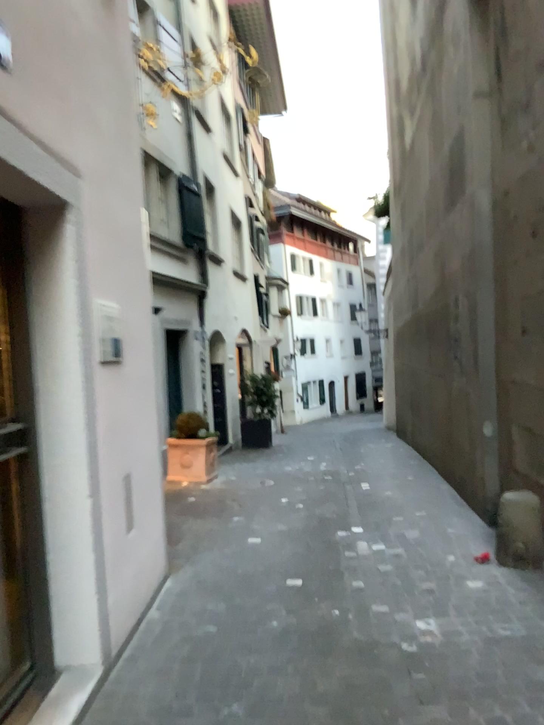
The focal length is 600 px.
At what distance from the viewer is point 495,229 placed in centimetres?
481

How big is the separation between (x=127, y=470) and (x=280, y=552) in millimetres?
1634

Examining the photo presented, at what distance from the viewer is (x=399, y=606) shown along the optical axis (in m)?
3.41

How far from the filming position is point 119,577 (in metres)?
3.00

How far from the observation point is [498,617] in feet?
10.5

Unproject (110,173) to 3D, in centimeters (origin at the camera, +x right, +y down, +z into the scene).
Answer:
(-86, -98, 325)

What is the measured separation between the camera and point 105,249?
305 centimetres

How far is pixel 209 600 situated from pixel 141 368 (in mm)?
1443

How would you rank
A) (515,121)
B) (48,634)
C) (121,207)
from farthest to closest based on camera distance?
1. (515,121)
2. (121,207)
3. (48,634)

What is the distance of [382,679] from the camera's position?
2.61m

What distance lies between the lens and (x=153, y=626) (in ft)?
10.6

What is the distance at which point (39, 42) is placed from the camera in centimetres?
236

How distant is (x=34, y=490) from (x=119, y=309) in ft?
3.45

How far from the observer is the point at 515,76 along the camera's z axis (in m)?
4.30

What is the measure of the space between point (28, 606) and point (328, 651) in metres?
1.39

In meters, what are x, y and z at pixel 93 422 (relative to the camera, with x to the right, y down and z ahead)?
(-0.80, 0.31, 2.73)

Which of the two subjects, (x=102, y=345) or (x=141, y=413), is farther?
(x=141, y=413)

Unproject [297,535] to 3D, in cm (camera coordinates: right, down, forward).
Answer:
(22, 146, 489)

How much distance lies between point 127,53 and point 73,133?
5.17 feet

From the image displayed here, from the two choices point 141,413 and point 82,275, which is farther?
point 141,413

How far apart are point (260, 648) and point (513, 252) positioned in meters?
3.21

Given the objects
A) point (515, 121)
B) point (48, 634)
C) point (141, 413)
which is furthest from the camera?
point (515, 121)
